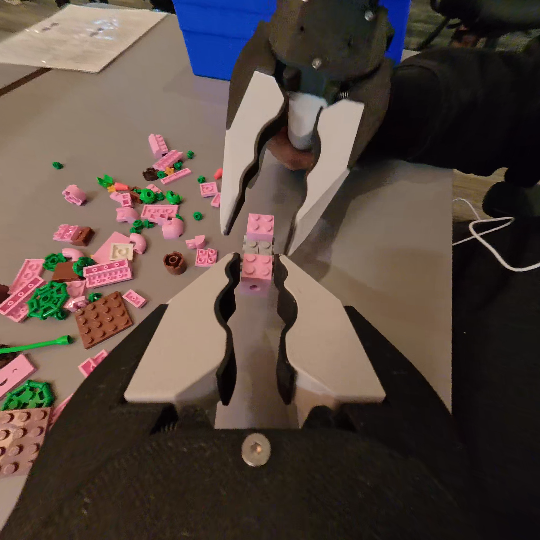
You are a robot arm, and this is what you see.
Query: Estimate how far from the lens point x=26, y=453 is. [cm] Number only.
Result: 12.7
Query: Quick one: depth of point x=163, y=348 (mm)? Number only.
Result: 74
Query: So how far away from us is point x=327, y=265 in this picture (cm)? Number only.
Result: 21.1
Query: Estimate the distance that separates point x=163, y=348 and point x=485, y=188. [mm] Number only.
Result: 1654
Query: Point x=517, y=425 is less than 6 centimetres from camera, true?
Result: no
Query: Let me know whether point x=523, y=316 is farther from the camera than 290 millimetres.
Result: no
